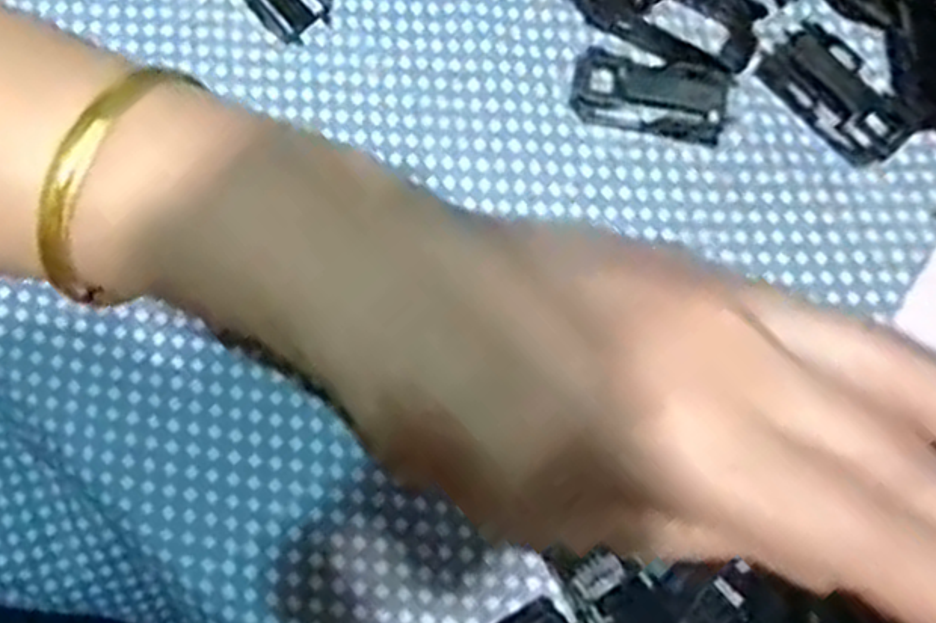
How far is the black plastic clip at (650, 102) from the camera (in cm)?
29.2
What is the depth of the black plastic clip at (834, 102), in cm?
29.0
